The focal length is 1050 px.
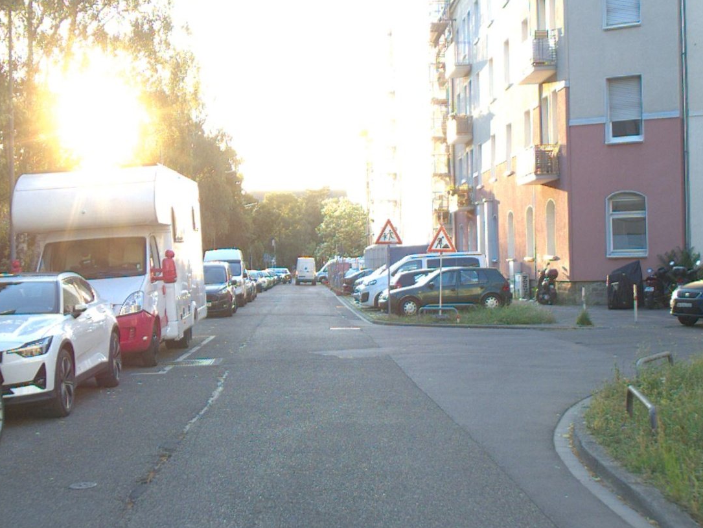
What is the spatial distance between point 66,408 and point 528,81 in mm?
28968

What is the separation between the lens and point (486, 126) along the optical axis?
4993 cm

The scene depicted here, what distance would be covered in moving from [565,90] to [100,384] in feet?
80.9

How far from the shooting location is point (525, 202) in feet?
138

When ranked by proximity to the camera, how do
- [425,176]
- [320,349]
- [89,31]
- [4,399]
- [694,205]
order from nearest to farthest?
1. [4,399]
2. [320,349]
3. [89,31]
4. [694,205]
5. [425,176]

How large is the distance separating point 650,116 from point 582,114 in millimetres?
2192

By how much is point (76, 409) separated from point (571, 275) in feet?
83.8

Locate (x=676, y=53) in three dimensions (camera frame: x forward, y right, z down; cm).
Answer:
(3308, 1023, -630)

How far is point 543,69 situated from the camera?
35.7m

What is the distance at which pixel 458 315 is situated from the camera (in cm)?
2754

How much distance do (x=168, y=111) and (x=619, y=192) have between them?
1454 centimetres

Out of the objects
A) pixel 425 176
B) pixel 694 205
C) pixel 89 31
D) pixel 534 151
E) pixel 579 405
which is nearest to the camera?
pixel 579 405

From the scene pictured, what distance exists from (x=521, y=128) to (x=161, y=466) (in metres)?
35.5

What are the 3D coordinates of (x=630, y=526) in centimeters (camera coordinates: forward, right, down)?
(643, 170, 153)

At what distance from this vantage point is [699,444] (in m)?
8.28

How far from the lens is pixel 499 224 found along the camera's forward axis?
47.3m

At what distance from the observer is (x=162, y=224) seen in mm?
16810

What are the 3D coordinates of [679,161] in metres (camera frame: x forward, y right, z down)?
(33.10, 10.32, -3.05)

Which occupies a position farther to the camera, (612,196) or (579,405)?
(612,196)

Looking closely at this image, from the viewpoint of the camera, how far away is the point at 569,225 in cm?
3468

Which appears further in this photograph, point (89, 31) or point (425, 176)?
point (425, 176)

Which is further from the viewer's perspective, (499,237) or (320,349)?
(499,237)

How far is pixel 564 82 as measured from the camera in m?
34.8
